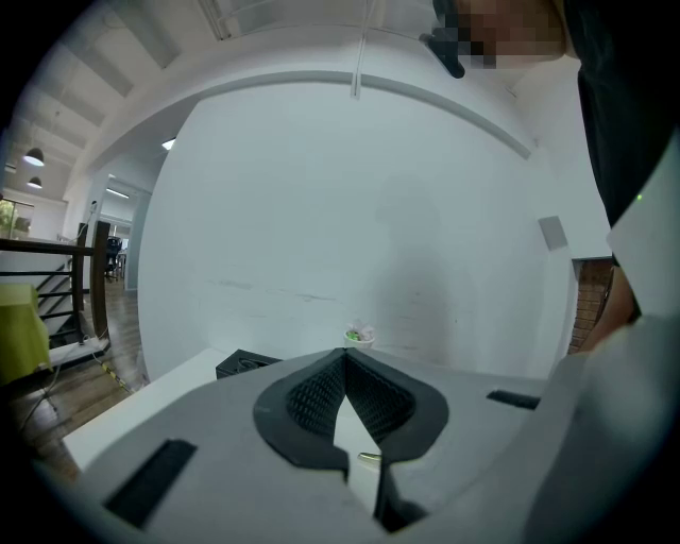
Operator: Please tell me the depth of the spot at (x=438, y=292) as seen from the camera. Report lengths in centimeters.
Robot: 55.8 cm.
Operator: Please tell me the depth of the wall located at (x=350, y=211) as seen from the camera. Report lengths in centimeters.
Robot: 54.8 cm.
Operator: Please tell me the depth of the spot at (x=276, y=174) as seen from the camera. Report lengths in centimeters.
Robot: 54.0 cm.
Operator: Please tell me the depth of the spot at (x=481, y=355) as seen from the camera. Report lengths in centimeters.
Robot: 56.3 cm.
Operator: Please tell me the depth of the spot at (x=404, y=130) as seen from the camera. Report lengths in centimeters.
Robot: 56.3 cm.
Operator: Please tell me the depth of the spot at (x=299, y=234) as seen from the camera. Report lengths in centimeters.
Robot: 54.0 cm.
